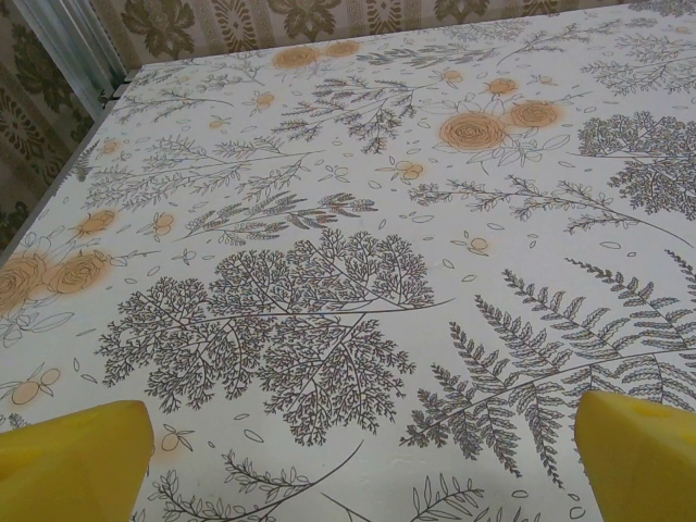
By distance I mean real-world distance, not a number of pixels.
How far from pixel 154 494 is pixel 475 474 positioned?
0.375 ft

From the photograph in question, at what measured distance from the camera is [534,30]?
335mm

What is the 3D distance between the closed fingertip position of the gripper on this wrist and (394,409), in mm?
72

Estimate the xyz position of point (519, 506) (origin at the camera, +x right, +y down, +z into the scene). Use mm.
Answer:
(54, 79, 135)

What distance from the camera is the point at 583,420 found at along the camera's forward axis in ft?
0.298

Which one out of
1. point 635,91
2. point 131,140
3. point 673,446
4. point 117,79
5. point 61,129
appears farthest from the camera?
point 117,79

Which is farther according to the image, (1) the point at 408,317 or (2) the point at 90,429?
(1) the point at 408,317

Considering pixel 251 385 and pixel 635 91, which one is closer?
pixel 251 385

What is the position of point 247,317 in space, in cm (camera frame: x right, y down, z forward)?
(-4.8, 2.6, 19.6)

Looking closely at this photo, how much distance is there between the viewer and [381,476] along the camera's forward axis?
14.6cm

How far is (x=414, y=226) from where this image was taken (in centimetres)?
21.8

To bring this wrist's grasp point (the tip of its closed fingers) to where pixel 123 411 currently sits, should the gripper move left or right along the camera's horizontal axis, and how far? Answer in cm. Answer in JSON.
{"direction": "left", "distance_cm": 4.9}

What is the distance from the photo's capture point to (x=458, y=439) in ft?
0.493

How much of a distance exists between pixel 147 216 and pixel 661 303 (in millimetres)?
266

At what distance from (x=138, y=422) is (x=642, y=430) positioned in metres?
0.099

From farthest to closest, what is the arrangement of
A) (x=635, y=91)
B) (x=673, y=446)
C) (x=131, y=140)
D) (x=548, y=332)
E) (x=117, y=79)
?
(x=117, y=79), (x=131, y=140), (x=635, y=91), (x=548, y=332), (x=673, y=446)

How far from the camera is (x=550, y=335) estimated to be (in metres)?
0.171

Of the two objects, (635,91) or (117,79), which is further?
(117,79)

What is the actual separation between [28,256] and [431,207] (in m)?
0.232

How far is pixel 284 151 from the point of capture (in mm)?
275

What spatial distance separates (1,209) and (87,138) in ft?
0.277

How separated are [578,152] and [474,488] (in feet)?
0.622

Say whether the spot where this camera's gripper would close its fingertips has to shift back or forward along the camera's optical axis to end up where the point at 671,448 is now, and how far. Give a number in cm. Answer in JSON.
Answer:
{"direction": "back", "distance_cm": 2.7}

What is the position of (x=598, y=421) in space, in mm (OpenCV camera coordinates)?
(50, 32, 85)

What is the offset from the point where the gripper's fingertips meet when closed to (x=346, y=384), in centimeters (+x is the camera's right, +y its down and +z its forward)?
(-0.4, 1.5, 7.6)

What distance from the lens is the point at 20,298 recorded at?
22.3cm

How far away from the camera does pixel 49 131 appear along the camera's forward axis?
0.377m
